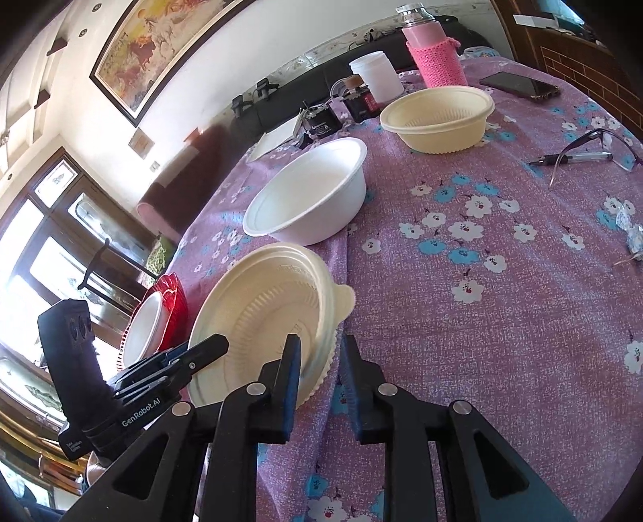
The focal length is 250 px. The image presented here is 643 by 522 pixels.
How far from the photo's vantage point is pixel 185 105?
1472 mm

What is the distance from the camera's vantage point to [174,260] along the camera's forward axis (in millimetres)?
475

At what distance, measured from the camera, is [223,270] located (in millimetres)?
332

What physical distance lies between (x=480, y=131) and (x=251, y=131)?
5.397 ft

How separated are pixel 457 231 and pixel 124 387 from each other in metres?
0.303

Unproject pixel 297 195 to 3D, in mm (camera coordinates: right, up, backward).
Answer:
(-25, 100, -291)

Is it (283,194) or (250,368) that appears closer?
(250,368)

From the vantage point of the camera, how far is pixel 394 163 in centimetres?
25.8

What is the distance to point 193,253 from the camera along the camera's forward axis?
0.446m

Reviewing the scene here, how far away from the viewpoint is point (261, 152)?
62.0 centimetres

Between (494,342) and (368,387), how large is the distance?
91 millimetres

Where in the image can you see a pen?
[575, 158]

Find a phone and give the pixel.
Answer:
[519, 86]

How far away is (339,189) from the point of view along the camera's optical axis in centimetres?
18.1

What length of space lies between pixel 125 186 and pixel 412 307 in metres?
3.507

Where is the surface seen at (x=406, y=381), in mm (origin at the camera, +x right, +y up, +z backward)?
(53, -62, -131)

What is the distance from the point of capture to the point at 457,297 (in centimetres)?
14.2

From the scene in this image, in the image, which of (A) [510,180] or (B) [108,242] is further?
(B) [108,242]

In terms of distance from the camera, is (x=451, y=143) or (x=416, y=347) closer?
(x=416, y=347)
